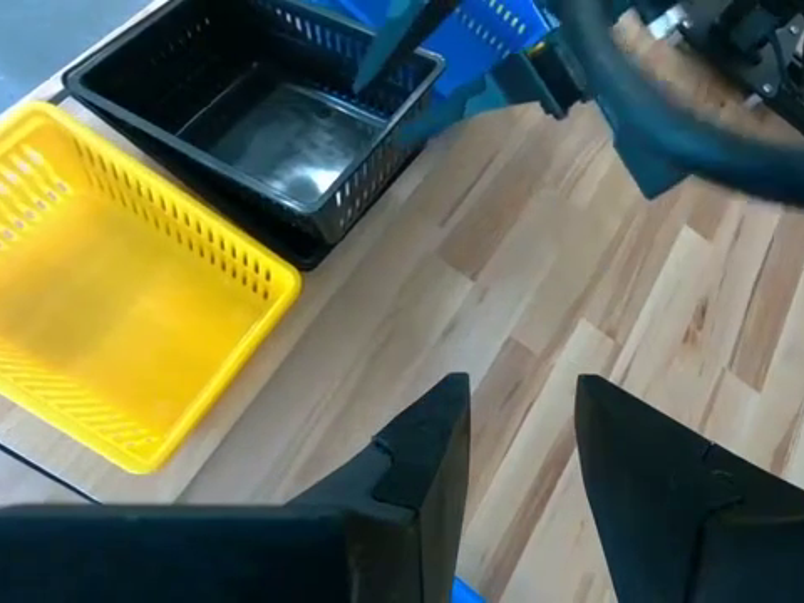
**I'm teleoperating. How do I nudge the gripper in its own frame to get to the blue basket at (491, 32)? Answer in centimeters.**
Using the gripper's own axes, the move from the fingertips to the blue basket at (491, 32) is 0.5 cm to the left, 11.4 cm up and 38.2 cm forward.

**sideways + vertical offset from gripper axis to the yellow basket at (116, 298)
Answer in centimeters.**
It's 24.5 cm to the left and 5.7 cm down.

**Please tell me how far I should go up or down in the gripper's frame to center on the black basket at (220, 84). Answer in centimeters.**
The gripper's vertical error to the black basket at (220, 84), expressed in its own frame, is 7.5 cm up.

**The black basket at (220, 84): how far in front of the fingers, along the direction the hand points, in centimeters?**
The black basket at (220, 84): 34.0 cm.

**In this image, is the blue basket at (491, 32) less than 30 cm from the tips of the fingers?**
no

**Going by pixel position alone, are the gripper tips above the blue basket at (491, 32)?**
No.

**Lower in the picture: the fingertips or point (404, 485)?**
Point (404, 485) is lower in the picture.

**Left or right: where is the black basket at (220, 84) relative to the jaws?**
The black basket at (220, 84)? left.

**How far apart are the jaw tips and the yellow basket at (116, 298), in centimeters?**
33.9 cm.

